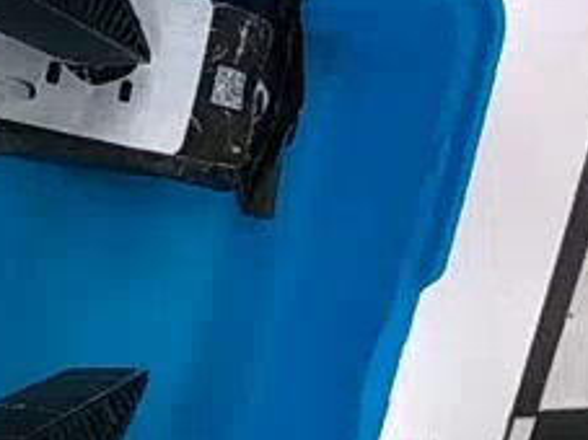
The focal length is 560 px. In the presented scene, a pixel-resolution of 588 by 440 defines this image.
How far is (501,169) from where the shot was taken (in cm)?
32.2

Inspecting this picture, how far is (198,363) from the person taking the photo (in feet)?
0.843

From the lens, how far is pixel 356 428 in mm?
223

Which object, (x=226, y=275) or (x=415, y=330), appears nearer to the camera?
(x=226, y=275)

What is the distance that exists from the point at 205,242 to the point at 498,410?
0.820 feet

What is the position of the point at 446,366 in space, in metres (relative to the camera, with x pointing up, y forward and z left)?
(-0.090, 0.337, -0.094)

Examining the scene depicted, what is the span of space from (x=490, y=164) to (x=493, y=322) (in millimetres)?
105

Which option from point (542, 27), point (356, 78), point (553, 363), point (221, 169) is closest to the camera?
point (221, 169)

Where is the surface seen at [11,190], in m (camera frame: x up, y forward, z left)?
(0.011, 0.207, 0.099)

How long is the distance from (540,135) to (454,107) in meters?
0.155

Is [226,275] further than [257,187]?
Yes

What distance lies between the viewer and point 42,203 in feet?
0.699

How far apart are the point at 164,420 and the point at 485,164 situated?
0.215 m

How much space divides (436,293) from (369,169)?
11.8 centimetres

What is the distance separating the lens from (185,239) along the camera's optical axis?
242mm

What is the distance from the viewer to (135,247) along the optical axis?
233 mm

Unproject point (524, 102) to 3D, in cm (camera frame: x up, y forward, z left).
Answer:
(7.0, 31.8, -13.6)

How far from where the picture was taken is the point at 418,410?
1.091 ft

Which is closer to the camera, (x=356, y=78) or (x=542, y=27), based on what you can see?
(x=356, y=78)

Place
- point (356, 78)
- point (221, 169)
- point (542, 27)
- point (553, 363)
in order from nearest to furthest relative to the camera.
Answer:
1. point (221, 169)
2. point (356, 78)
3. point (542, 27)
4. point (553, 363)

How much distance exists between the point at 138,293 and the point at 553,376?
5.748ft

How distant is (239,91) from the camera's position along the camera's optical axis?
0.206m

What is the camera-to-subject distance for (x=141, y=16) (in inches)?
7.36
